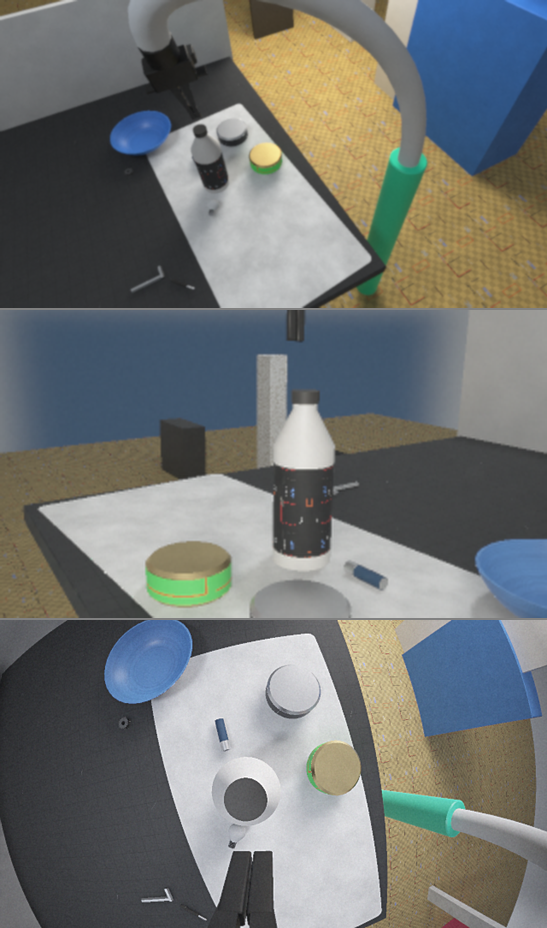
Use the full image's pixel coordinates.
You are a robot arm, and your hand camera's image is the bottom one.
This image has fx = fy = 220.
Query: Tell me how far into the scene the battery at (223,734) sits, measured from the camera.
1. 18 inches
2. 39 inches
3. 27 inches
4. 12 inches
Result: 4.
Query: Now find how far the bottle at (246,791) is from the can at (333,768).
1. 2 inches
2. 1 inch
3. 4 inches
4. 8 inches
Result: 4.
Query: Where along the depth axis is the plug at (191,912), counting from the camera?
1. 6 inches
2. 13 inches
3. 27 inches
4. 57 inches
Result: 2.
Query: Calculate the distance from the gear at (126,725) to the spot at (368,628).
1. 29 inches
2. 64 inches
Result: 2.
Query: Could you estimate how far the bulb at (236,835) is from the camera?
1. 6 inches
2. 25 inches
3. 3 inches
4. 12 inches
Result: 4.
